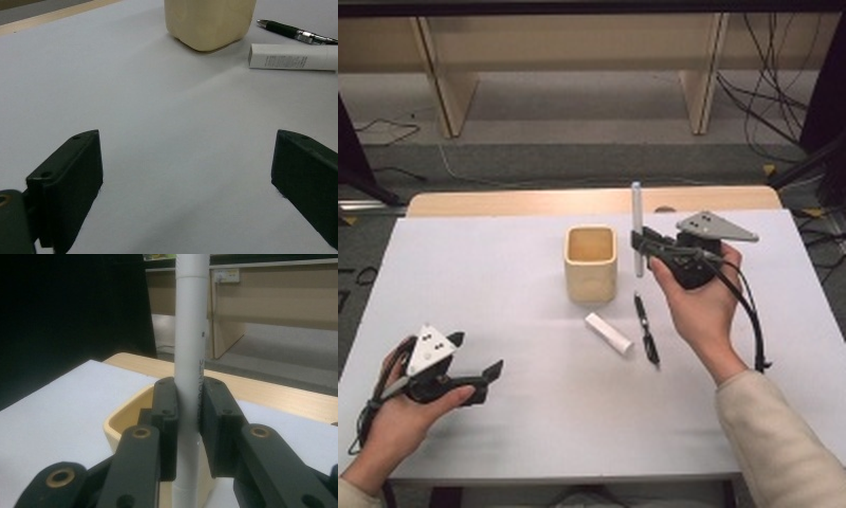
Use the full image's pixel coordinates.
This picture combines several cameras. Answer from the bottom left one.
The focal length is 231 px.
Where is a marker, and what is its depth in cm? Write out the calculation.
Pixel: (190, 333)
Edges: (175, 380), (202, 381)
Size in pixels = sqrt((202 - 175)**2 + (381 - 380)**2) = 27 px
Real size ~ 1.1 cm
Distance from the camera = focal length * real size / size in pixels = 231 * 1.1 / 27 = 9.4 cm
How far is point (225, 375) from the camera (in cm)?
48.8
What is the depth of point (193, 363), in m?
0.091
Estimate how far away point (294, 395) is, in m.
0.407
